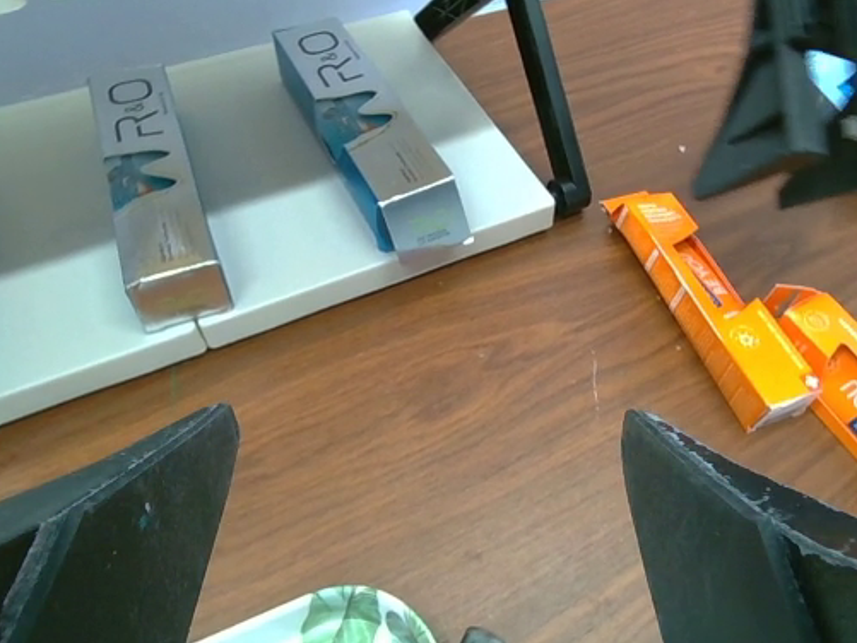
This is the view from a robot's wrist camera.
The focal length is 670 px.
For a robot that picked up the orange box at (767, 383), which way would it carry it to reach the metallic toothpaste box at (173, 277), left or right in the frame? left
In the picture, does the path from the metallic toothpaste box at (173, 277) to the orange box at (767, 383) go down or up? down
